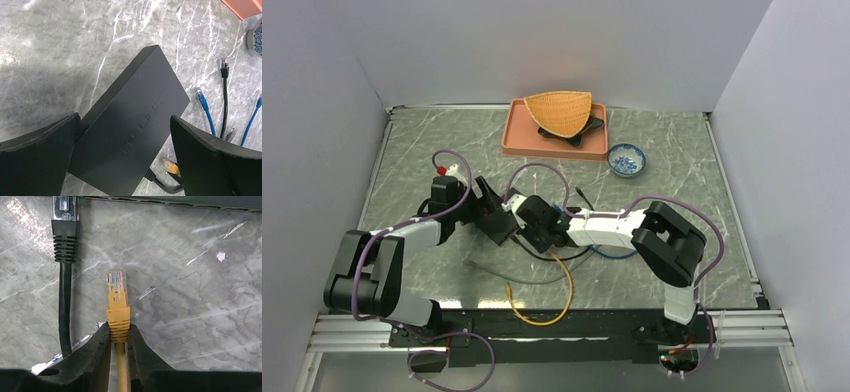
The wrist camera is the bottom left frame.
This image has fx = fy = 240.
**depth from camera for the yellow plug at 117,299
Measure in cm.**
about 12.6cm

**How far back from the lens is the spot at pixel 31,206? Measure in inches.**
about 5.1in

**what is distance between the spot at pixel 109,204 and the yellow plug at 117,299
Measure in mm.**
about 53mm

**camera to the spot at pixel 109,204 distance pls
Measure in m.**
about 0.131m

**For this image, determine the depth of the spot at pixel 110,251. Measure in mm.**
about 138mm

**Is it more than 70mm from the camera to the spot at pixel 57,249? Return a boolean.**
true

